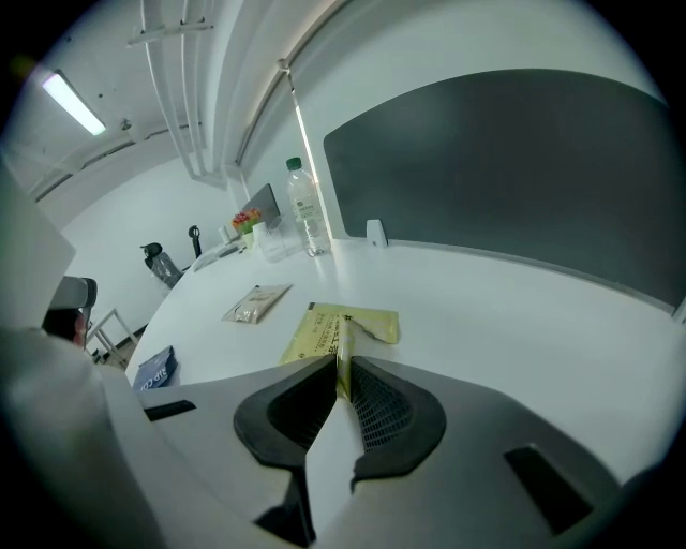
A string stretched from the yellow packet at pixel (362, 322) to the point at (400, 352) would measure 46 mm.
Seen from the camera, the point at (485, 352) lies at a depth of 96 mm.
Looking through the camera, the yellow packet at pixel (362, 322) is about 154 mm away.
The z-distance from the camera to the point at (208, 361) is 150 mm.
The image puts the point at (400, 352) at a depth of 122 mm.
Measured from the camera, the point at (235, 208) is 2010 mm away.
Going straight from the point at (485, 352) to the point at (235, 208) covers 2764 mm.
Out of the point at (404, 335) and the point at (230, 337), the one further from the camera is the point at (230, 337).
